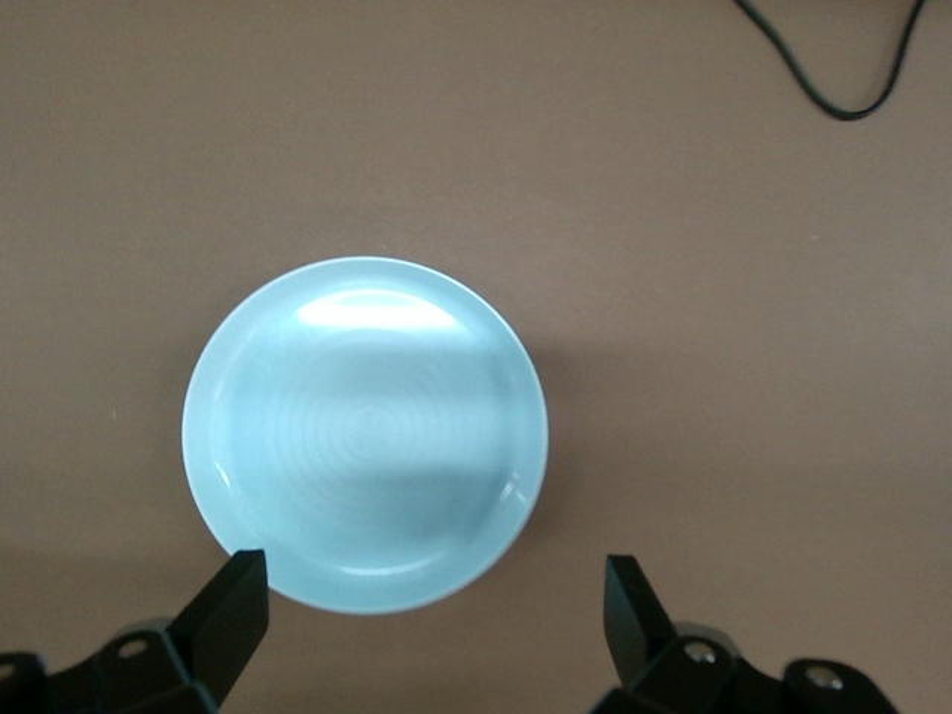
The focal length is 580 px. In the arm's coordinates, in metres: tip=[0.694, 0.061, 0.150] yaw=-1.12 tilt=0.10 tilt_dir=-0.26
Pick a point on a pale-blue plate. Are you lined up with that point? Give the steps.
Pale-blue plate: pixel (365, 432)
Where the gripper would land: (439, 460)
Gap right in the picture ≈ -0.039 m
Gap up in the picture ≈ 0.016 m
Picture right, in the arm's axes = (cos(yaw), sin(yaw)) = (cos(-1.12), sin(-1.12)) = (0.436, -0.900)
Picture up, in the arm's axes = (-sin(yaw), cos(yaw)) = (0.900, 0.436)
Move = gap right × picture right + gap up × picture up = -0.039 × (0.436, -0.900) + 0.016 × (0.900, 0.436) = (-0.003, 0.042) m
Goal = tip + move = (0.694, 0.061) + (-0.003, 0.042) = (0.691, 0.103) m
Length of the move = √((-0.003)² + 0.042²) = 0.042 m
Lined up (within 0.02 m)? 0.042 ≥ 0.02, so no
